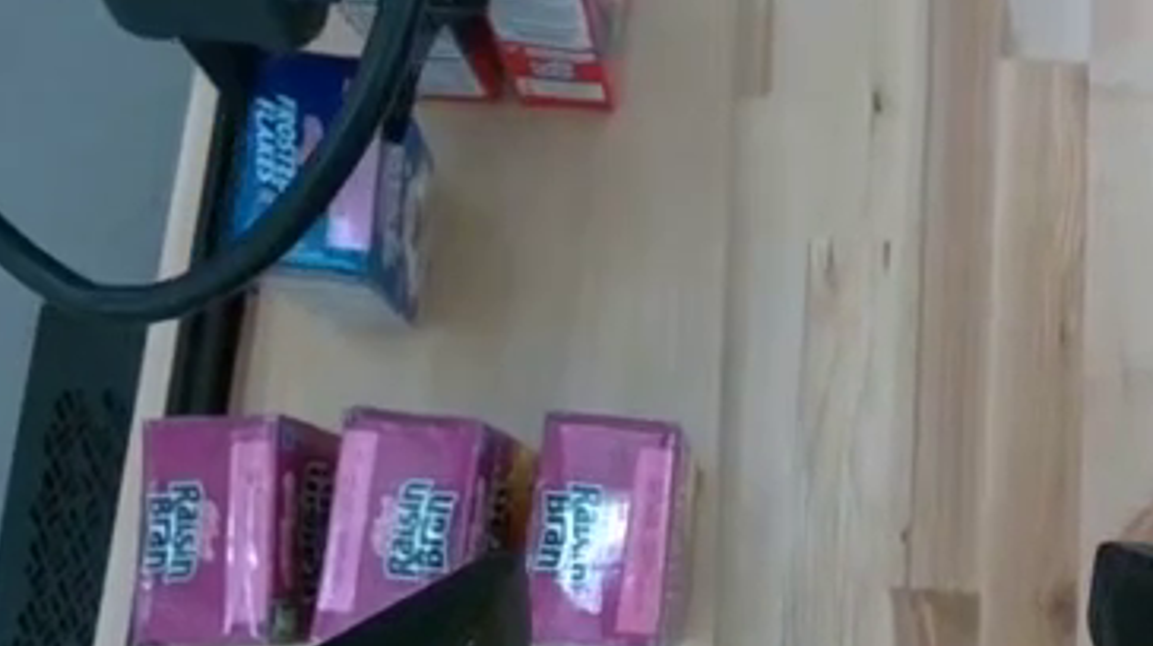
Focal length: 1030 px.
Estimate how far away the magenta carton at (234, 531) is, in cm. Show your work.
True size ≈ 6.9 cm
Endpoints: (229, 643), (240, 418)
Size in pixels = sqrt((240 - 229)^2 + (643 - 418)^2) = 225 px
Depth = focal length * true size / size in pixels = 1030 * 6.9 / 225 = 31.6 cm
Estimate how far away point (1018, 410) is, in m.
0.478
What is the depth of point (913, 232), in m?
0.494
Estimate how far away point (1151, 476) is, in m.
0.470
